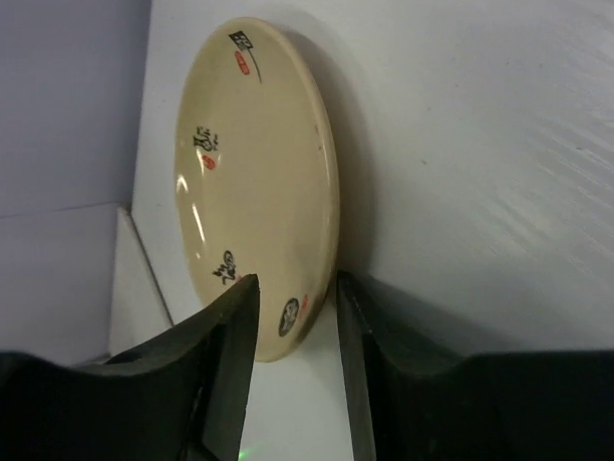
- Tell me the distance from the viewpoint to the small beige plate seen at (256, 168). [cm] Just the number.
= 18.2
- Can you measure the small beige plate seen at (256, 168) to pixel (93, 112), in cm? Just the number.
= 27.1
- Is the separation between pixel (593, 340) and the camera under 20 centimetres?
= yes
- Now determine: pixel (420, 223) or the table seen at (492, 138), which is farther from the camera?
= pixel (420, 223)
